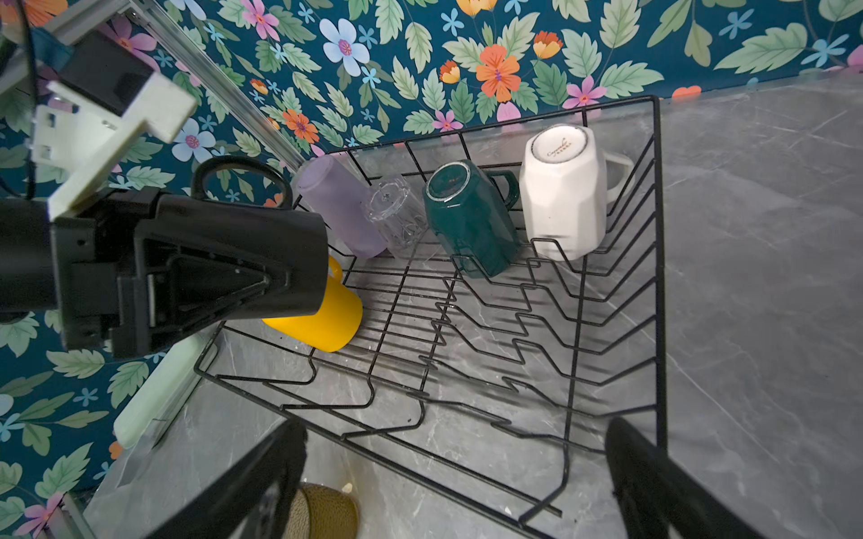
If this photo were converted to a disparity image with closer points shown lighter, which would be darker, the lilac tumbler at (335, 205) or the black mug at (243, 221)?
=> The lilac tumbler
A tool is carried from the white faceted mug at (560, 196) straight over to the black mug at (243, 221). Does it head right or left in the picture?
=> Left
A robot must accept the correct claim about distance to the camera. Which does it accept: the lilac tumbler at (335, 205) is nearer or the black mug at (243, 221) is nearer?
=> The black mug is nearer
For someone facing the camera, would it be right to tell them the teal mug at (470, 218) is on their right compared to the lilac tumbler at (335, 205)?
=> No
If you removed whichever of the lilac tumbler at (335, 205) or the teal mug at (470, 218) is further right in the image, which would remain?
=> The lilac tumbler
